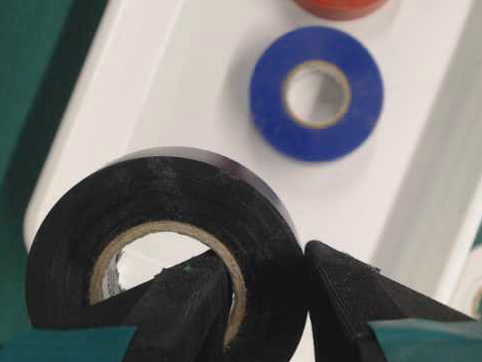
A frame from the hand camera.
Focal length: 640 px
Would you mind estimating how wide the blue roll @ x=326, y=47 is? Tell me briefly.
The real width of the blue roll @ x=326, y=47 is roughly 7 cm.
